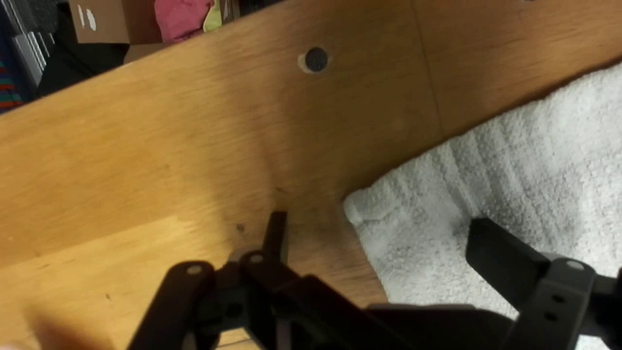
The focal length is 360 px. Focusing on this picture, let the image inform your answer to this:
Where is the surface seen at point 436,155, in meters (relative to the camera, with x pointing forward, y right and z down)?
(0.144, 0.050, -0.009)

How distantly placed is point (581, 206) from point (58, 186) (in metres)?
0.23

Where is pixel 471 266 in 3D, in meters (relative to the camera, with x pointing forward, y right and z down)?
(0.159, 0.070, 0.040)

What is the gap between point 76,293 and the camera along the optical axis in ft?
0.60

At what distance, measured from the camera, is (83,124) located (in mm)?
153

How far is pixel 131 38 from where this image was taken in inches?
30.15

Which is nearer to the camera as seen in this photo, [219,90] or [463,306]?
[463,306]

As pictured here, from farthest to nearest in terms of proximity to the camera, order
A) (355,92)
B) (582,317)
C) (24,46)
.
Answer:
(24,46), (355,92), (582,317)

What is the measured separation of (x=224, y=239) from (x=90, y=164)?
0.07 metres

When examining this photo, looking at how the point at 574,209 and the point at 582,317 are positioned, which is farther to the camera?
the point at 574,209

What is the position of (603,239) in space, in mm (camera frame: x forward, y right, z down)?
(150, 122, 26)

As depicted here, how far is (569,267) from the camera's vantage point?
11.3cm

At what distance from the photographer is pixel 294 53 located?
13.7 centimetres

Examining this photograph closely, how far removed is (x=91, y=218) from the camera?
0.551 feet

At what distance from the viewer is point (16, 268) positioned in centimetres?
18.1

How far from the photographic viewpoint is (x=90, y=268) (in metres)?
0.18

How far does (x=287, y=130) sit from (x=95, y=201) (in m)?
0.10

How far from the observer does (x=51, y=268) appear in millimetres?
179

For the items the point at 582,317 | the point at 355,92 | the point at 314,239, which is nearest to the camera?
the point at 582,317

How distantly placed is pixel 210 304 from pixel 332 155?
0.07m

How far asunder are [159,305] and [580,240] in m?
0.16

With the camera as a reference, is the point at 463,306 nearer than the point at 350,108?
Yes

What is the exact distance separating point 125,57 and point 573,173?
84.2cm
